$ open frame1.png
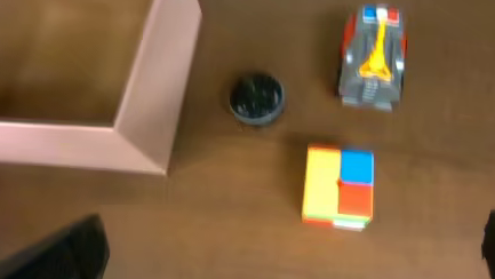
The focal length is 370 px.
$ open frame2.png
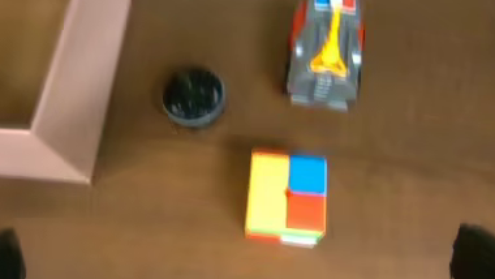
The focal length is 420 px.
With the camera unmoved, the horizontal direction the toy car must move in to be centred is left.
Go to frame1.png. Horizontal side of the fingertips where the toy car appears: right
